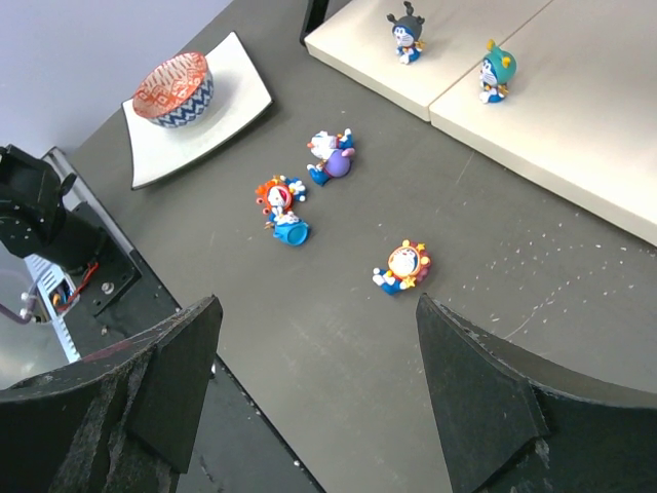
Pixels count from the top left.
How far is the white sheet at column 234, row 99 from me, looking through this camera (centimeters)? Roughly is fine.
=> Maybe 54 centimeters.
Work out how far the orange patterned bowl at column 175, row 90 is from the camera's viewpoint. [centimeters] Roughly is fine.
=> Depth: 57 centimeters.
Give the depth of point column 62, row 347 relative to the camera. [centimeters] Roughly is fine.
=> It's roughly 45 centimeters from the lens.
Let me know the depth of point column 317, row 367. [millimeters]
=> It's 337 millimeters away.
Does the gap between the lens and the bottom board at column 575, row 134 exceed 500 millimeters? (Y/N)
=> N
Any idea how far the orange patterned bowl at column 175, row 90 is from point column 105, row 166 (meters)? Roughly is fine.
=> It's about 0.16 meters.
